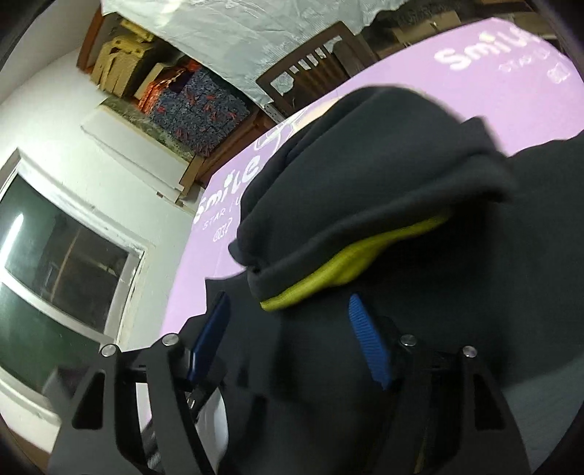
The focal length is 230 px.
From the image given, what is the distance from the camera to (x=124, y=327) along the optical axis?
0.88 metres

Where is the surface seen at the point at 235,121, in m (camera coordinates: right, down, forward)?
(-0.306, -0.668, 1.116)

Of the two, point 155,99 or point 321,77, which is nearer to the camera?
point 321,77

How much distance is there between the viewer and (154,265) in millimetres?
1066

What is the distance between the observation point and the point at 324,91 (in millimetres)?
691

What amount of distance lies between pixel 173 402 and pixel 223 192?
0.47 meters

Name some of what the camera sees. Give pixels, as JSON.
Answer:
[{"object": "hood", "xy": [380, 190]}]

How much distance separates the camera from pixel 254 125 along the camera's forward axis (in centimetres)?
98.8

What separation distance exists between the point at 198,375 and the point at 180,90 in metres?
1.42

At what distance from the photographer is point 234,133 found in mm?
1130

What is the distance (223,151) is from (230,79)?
0.45 meters

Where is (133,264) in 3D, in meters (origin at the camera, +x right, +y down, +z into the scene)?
(-0.890, 0.140, 1.048)

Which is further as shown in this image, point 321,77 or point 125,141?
point 125,141

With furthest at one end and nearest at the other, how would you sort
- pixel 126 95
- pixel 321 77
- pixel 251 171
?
pixel 126 95 > pixel 321 77 > pixel 251 171

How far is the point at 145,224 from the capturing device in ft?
3.50

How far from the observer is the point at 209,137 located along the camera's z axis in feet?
4.00

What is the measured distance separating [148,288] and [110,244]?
0.35m

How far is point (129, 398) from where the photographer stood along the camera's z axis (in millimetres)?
48
